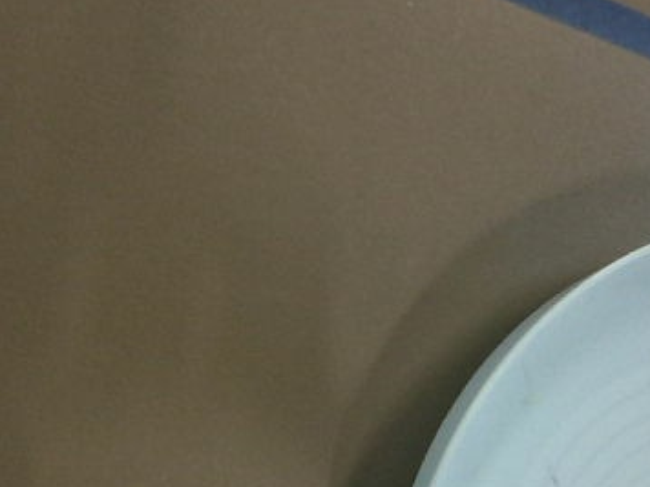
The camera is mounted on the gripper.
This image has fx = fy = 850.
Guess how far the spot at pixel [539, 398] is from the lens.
That's 20.2 centimetres.
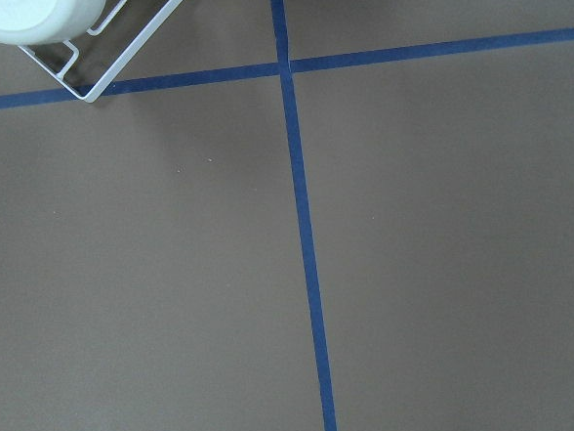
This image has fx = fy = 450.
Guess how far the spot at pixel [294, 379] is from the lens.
That's 36.5 centimetres.
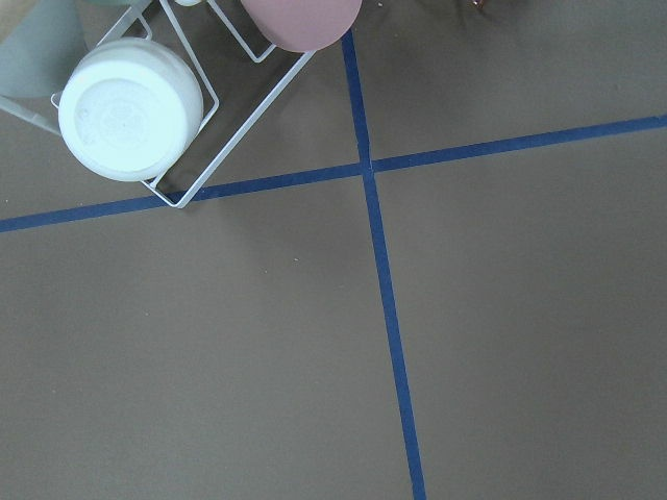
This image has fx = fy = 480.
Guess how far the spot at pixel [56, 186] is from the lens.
That's 38.6 centimetres.
